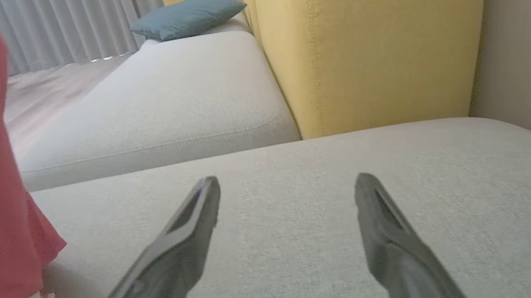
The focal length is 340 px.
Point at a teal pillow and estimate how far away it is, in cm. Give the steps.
Pixel: (177, 21)
Edges: (138, 34), (240, 1)
Size in the image = sqrt((240 - 138)**2 + (34 - 1)**2) = 107 px
Actual size ~ 54.2 cm
Distance from the camera = focal length * actual size / size in the image = 340 * 54.2 / 107 = 172.2 cm
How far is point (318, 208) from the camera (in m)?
0.33
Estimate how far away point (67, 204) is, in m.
0.40
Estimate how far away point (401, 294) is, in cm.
7.5
